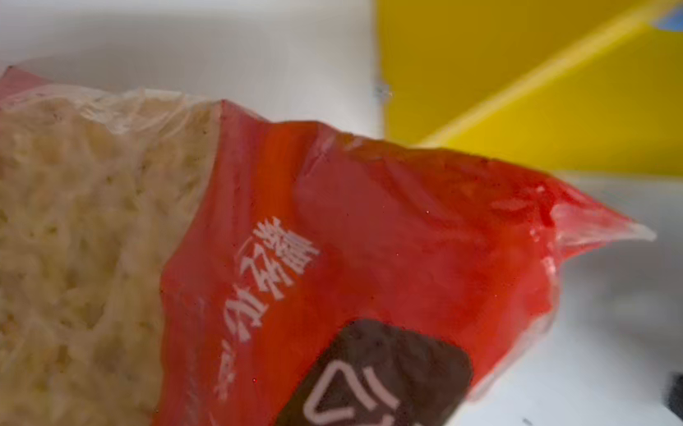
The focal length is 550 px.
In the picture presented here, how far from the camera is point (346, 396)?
3.31 inches

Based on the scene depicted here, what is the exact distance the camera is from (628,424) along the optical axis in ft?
1.070

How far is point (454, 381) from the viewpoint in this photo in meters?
0.079

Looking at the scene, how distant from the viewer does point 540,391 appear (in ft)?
1.001

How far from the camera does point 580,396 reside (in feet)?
1.036

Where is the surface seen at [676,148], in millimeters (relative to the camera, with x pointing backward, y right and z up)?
(-369, 196, 35)

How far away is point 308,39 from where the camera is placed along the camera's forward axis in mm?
286

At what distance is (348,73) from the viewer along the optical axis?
0.292 m

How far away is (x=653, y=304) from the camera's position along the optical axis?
0.352 m

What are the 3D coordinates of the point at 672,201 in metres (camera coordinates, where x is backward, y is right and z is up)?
(-0.377, 0.200, 0.005)
